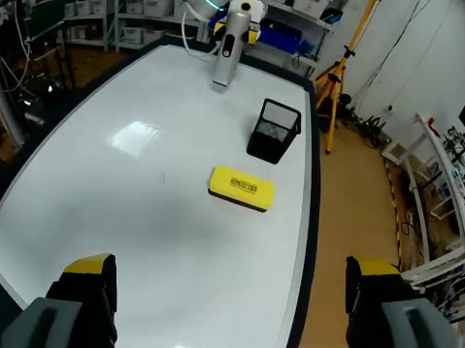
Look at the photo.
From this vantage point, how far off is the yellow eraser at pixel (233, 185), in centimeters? about 33.7 centimeters
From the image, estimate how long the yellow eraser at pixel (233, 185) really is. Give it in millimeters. about 110 millimeters
